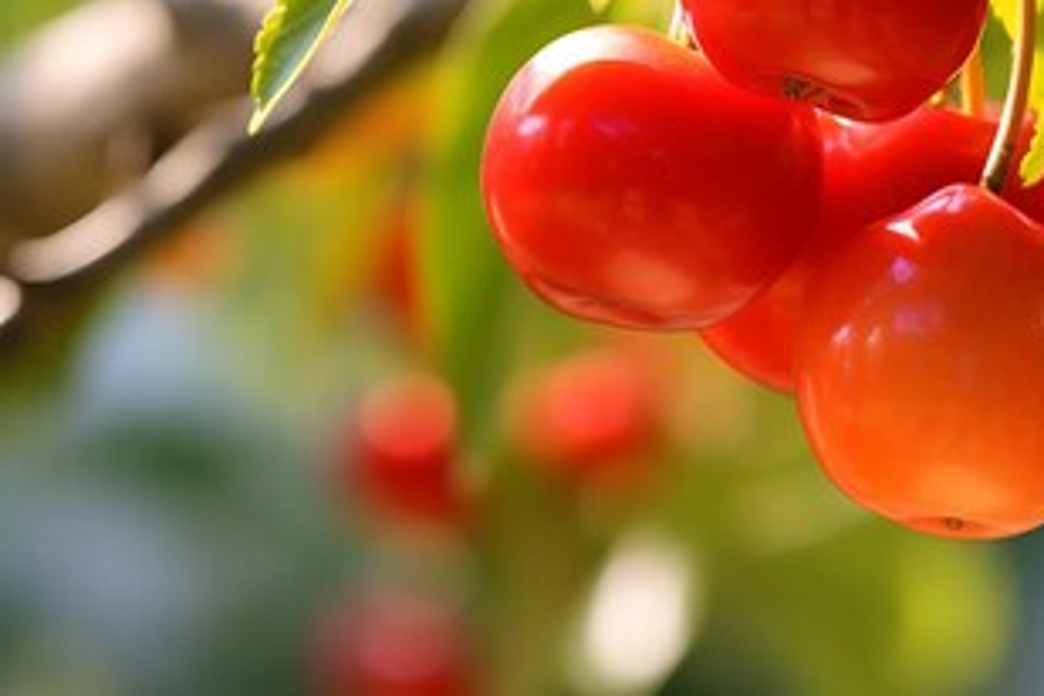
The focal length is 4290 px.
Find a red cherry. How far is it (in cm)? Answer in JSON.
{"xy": [856, 204], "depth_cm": 27.6}
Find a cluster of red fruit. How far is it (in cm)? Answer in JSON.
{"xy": [890, 190], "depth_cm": 27.6}
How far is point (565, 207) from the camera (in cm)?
26.6
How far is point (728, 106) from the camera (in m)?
0.268
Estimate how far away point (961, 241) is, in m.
0.259
